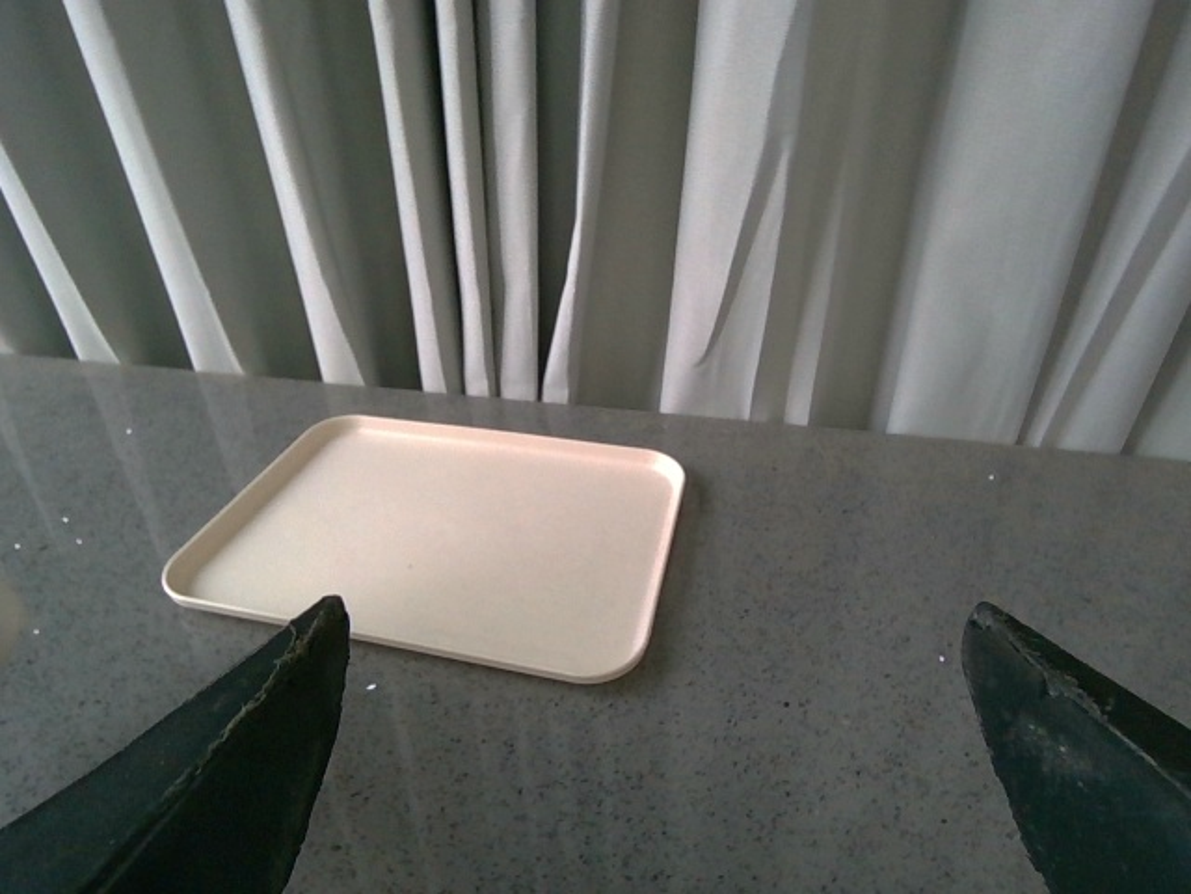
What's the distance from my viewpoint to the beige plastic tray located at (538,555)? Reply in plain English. About 18.9 inches.
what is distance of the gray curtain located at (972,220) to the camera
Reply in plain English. About 19.6 inches.
